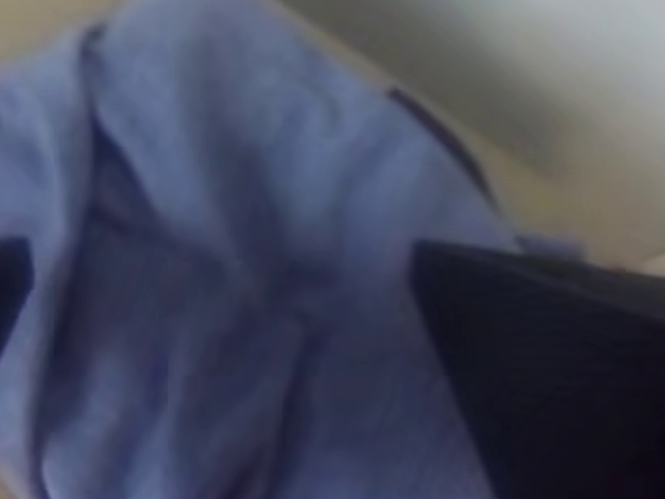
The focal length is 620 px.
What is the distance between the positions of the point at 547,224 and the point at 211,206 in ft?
0.694

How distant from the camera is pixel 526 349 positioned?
0.079m

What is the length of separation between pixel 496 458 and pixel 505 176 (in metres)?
0.217

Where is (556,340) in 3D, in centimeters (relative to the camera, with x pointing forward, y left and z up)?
(7.2, -2.8, -1.2)

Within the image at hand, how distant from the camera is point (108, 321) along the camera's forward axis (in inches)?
5.53

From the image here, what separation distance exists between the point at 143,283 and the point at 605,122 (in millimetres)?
479

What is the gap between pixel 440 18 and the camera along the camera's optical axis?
0.456 metres

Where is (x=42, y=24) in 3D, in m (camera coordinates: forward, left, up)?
(0.195, 0.106, 0.080)

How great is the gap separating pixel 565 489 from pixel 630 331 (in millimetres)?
25

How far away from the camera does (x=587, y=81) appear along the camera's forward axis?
0.470 metres

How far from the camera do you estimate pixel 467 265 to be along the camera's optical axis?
0.299 ft

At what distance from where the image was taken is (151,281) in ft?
0.468

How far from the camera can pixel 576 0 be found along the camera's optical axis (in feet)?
1.318

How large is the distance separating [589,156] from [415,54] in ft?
0.665

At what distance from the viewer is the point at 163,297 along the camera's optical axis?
0.143 meters

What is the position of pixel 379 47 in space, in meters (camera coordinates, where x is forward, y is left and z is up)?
(0.501, -0.043, 0.169)

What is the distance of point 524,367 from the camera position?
79 millimetres
